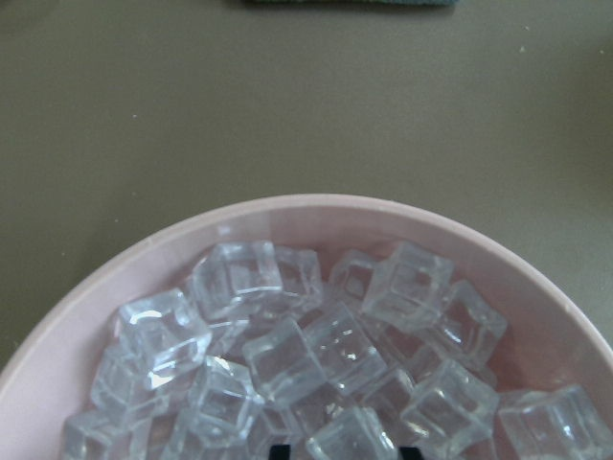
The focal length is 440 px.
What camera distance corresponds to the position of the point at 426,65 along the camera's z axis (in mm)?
238

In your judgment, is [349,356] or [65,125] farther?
[65,125]

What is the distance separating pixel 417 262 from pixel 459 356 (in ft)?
0.125

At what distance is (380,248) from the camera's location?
0.159 meters

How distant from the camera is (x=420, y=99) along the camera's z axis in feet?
0.773

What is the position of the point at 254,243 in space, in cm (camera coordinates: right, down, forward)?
(-1.9, 0.5, 15.4)

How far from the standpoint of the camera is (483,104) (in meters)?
0.237

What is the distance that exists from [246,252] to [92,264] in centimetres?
10.7

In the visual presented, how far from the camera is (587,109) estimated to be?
241mm

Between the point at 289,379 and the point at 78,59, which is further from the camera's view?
the point at 78,59

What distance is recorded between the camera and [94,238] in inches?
8.62

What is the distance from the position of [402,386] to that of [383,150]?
0.394 feet

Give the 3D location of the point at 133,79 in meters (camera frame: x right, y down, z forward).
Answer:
(-0.090, -0.077, 0.228)

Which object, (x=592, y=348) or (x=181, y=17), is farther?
(x=181, y=17)

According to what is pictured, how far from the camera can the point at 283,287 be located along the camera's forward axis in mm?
157

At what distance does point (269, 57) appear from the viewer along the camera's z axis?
233 millimetres

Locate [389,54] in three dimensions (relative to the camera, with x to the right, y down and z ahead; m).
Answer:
(0.044, -0.093, 0.237)

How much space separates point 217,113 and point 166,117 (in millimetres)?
26

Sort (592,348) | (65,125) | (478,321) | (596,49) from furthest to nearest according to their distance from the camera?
1. (596,49)
2. (65,125)
3. (478,321)
4. (592,348)

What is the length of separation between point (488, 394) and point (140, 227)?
0.562 feet

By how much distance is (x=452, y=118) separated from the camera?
0.236 metres

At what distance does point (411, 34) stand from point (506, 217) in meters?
0.110

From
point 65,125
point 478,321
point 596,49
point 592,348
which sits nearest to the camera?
point 592,348
